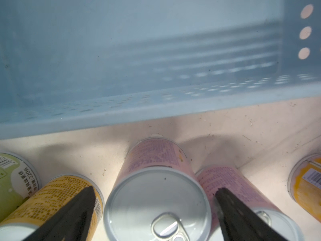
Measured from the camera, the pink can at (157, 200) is 94 millimetres away.
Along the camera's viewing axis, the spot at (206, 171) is 152 millimetres out.
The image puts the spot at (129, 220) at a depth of 95 millimetres.
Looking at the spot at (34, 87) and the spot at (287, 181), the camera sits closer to the spot at (34, 87).
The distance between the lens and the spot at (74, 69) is 130 millimetres.
